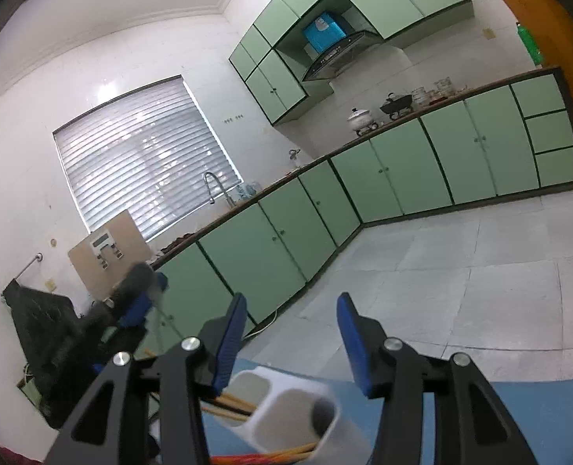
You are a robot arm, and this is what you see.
Q: How far back from the lens is the spot at (335, 197)? Reply in plain English.
A: The image puts the spot at (335, 197) at a depth of 2.10 m.
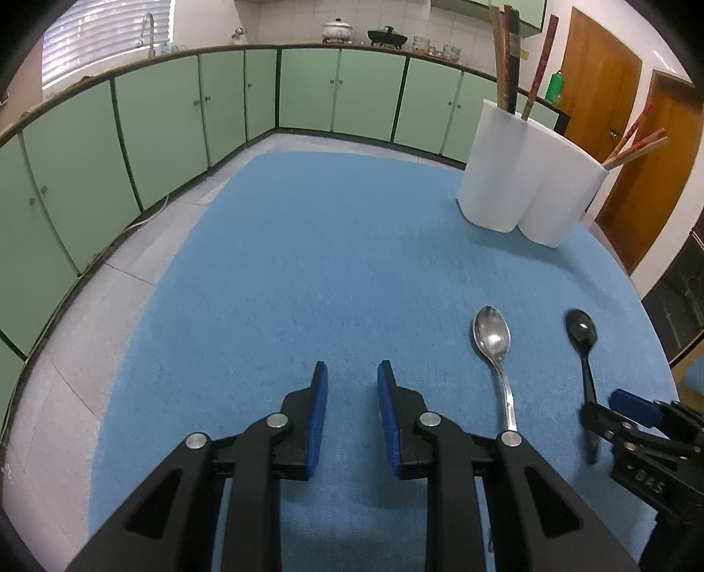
Q: How far back from the lens is the spot at (263, 435)? Reply in plain English.
A: The image puts the spot at (263, 435) at a depth of 0.07 m.
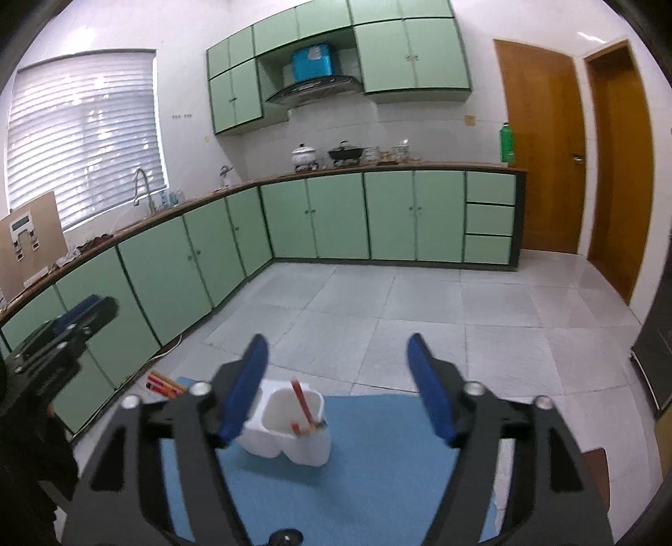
Q: How far back from the lens is the spot at (163, 103)? Reply in plain English.
A: The image puts the spot at (163, 103) at a depth of 1.48 m.
